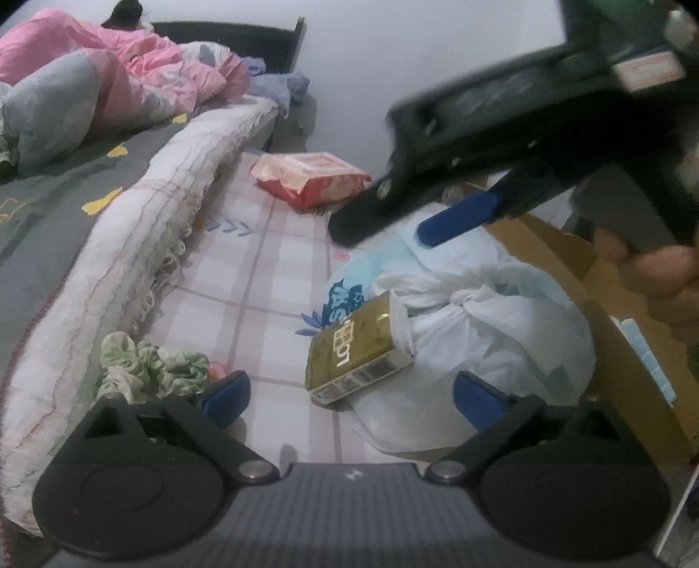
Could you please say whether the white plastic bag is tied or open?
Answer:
The white plastic bag is tied shut with a knot.
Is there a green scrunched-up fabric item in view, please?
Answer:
Yes, there is.
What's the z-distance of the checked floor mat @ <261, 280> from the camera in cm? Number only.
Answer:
30.3
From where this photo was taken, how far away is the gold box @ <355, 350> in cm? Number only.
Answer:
19.8
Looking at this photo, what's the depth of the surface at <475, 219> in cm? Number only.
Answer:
16.7
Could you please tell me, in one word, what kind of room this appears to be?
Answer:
Bedroom
